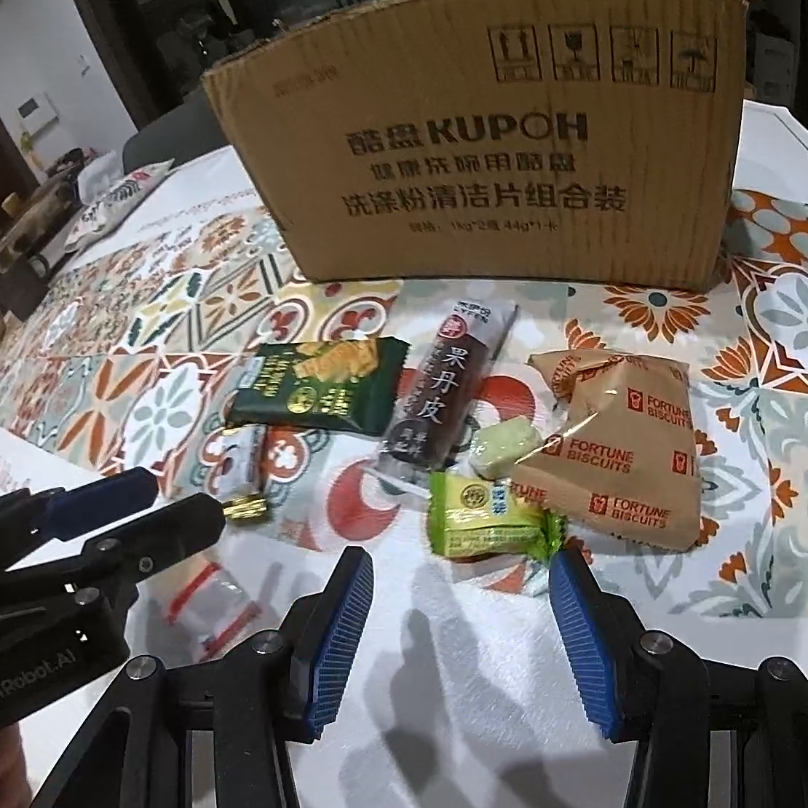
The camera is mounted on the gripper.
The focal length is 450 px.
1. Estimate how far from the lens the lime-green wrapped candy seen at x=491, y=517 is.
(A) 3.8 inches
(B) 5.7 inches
B
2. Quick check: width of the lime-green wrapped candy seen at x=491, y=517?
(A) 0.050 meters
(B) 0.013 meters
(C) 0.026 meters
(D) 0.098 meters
C
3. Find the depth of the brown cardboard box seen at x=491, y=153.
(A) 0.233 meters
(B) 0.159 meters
B
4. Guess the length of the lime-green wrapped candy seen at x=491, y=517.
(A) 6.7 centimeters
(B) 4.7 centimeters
B
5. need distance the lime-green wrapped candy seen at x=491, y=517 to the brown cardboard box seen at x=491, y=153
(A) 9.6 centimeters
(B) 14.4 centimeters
B
